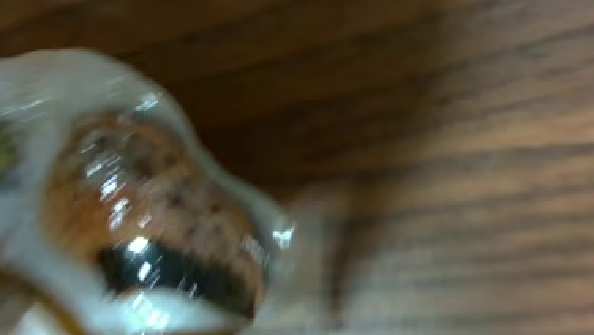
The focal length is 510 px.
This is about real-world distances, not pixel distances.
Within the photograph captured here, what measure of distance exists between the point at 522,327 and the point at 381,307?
3.0cm

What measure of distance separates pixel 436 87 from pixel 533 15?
0.059 feet

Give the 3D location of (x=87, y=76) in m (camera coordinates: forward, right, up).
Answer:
(0.081, -0.033, 0.014)

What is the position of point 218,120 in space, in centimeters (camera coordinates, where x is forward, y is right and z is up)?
(8.7, -1.3, 0.8)

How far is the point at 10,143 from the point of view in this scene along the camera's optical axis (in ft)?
0.276

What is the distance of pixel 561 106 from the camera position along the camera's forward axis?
0.280 feet

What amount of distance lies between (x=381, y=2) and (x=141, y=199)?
5.1cm

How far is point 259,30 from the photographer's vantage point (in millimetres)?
81

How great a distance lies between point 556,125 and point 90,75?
0.254 feet

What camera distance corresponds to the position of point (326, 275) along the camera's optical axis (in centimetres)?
9.9

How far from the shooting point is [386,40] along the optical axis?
81 millimetres

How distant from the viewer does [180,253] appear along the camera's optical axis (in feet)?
0.302

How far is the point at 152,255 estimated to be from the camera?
92 mm

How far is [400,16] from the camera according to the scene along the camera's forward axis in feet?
0.262

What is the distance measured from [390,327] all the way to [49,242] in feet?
0.222

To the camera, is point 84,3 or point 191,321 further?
point 191,321

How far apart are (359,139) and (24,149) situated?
0.056 m

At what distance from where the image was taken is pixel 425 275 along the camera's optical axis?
99 mm

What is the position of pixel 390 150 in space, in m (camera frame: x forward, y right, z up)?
(0.089, 0.016, 0.003)
